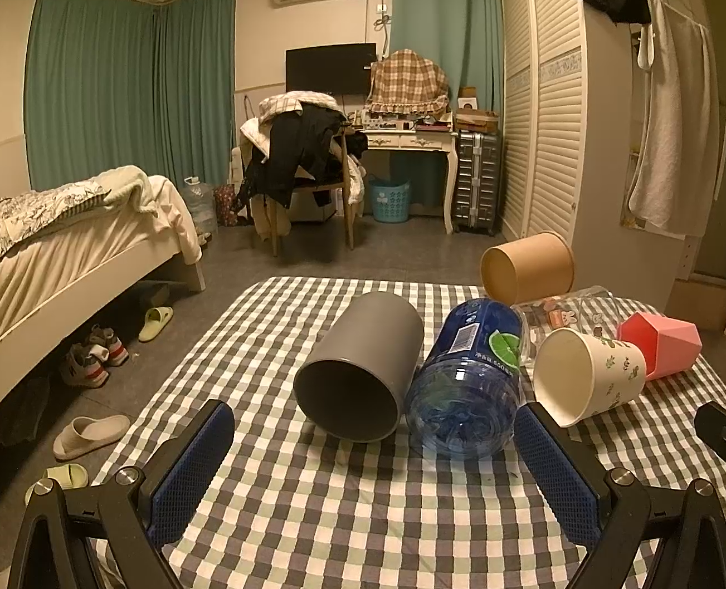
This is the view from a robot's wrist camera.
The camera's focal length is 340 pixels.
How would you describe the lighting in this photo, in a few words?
Warm, fairly dim indoor light
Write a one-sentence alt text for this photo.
Several cups and a plastic bottle lie on their sides on a checked cloth in a bedroom, with gripper jaws in the foreground.
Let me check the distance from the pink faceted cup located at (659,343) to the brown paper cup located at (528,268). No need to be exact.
16 centimeters
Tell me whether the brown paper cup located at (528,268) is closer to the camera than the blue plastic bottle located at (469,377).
no
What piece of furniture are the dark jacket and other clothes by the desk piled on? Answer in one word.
Chair
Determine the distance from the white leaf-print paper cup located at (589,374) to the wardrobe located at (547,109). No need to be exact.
177 centimeters
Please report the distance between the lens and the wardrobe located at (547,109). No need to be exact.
140 centimeters
